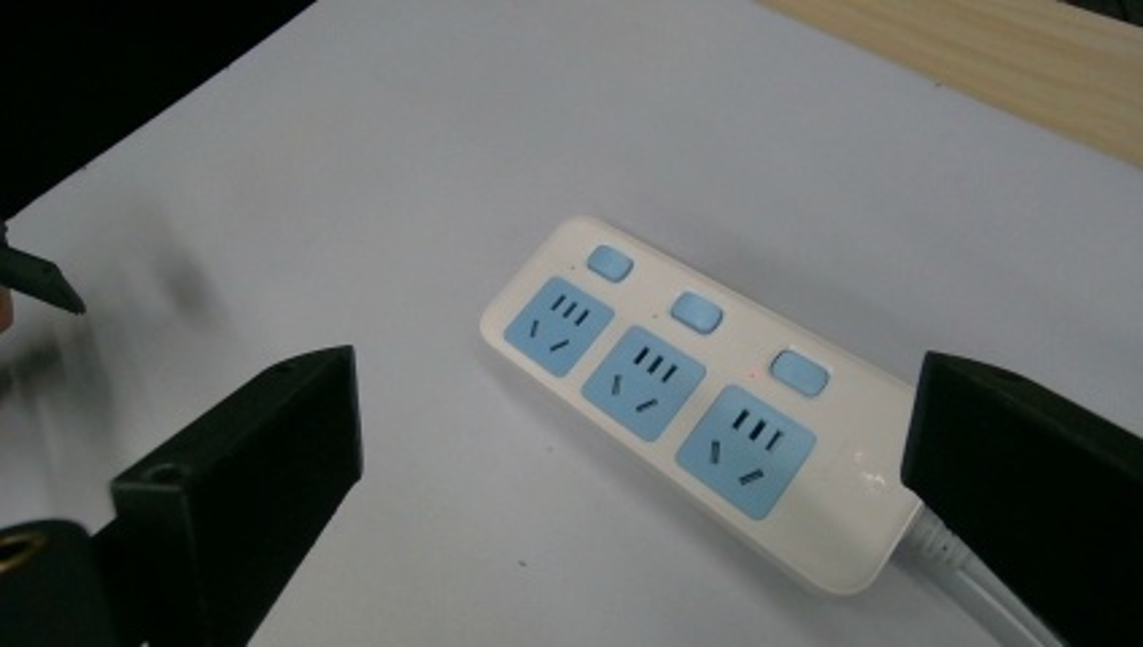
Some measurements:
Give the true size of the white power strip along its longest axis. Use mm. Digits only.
163
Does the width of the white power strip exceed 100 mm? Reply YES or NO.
NO
